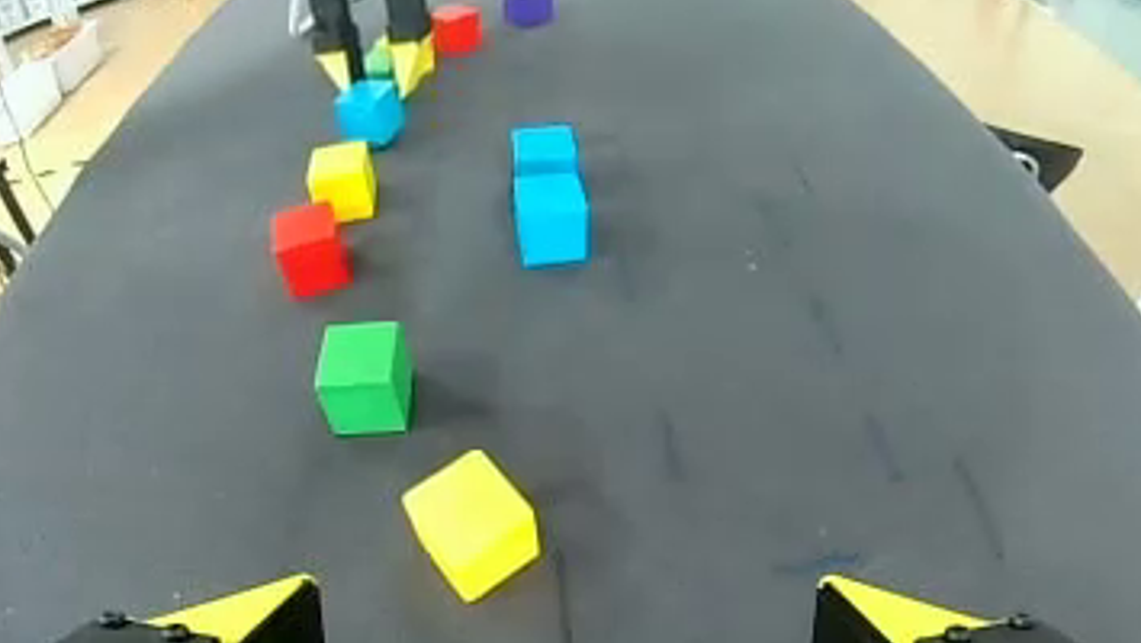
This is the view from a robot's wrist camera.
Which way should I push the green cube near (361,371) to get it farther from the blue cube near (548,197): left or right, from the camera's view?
Left.
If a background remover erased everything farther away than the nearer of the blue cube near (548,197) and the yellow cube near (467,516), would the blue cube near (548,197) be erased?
Yes.
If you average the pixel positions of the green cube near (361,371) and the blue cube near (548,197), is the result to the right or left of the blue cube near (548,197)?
Left.
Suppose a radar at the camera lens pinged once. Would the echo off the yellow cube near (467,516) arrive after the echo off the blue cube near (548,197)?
No.
